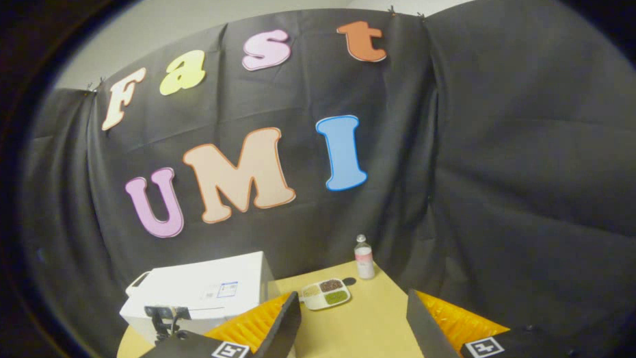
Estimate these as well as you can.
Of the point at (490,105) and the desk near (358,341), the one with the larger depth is the point at (490,105).
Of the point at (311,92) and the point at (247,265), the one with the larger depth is the point at (311,92).
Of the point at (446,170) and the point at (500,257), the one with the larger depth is the point at (446,170).
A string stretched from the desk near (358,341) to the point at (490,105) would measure 899 mm.
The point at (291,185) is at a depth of 771 mm.
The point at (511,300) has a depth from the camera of 410 mm.
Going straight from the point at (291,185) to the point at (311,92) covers 395 mm.
